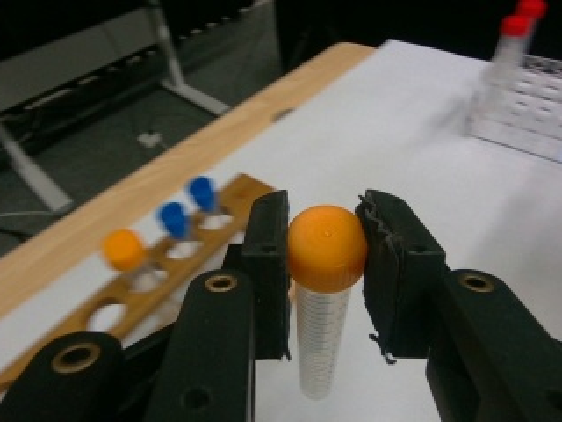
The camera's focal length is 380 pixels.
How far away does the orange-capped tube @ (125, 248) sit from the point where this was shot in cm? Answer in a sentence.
From the look of it, the orange-capped tube @ (125, 248) is 19.6cm from the camera.
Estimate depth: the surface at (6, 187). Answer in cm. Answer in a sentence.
The range from the camera to the surface at (6, 187) is 147.1cm.
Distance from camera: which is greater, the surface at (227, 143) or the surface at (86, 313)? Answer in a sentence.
From the camera's viewpoint, the farther of the surface at (227, 143) and the surface at (86, 313) is the surface at (227, 143).
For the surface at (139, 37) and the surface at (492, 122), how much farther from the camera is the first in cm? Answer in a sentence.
Behind the surface at (492, 122), at a greater camera distance, sits the surface at (139, 37), by 123.4cm.
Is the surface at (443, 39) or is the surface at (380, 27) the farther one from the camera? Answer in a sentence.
Comparing the surface at (380, 27) and the surface at (443, 39), the more distant object is the surface at (380, 27).
